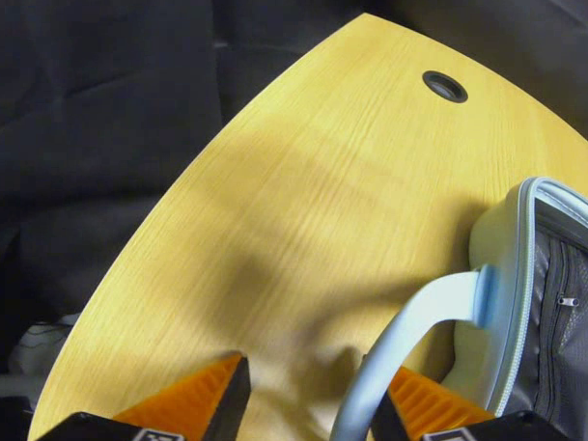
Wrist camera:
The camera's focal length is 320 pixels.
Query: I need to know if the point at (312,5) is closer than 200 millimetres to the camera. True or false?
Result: false
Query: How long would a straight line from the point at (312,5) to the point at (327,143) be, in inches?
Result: 14.0 inches
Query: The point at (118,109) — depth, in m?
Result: 0.458 metres
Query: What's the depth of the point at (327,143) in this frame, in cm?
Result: 21.0 centimetres
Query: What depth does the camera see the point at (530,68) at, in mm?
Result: 293 millimetres
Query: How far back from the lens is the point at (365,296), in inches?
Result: 6.4 inches
